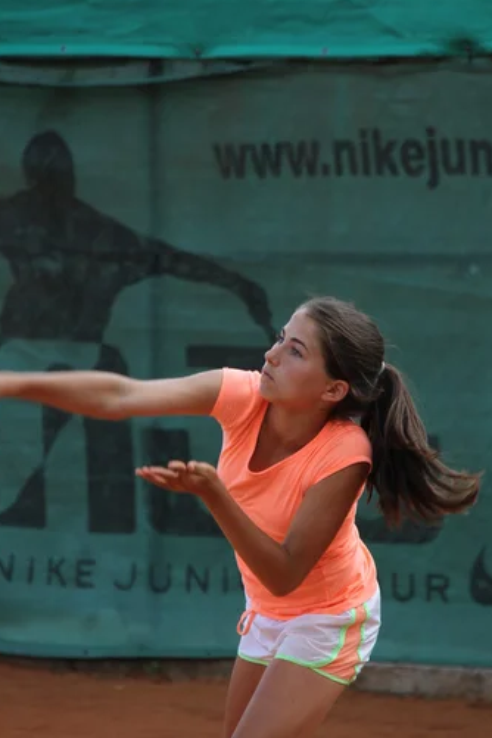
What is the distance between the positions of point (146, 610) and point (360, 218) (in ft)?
6.47

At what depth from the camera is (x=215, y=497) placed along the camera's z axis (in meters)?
6.66

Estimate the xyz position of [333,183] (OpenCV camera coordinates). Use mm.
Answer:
(372, -789, 13042)

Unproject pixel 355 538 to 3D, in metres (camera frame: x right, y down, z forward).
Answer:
(0.29, 0.44, 8.04)

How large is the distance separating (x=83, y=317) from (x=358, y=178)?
1.40 metres

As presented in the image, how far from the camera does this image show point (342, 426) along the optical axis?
783 cm

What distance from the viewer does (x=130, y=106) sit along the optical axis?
43.7 ft

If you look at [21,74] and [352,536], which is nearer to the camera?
[352,536]

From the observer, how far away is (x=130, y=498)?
13.5 metres

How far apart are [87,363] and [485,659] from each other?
7.09 ft

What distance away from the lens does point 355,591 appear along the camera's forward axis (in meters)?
7.86

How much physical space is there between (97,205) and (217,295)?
67 centimetres

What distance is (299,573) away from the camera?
7.21m

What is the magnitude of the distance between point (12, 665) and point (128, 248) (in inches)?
78.9

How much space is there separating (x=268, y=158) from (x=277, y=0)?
2.22 feet

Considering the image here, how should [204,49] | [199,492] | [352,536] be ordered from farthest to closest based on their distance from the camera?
[204,49] > [352,536] > [199,492]

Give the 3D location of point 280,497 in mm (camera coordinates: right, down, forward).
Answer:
(86, 318, 7618)

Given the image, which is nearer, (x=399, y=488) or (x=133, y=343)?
(x=399, y=488)

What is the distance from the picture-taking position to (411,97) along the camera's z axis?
1292 cm

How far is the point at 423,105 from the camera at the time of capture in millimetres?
12898

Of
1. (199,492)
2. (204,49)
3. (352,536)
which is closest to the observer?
(199,492)

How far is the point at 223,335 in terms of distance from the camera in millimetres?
13274
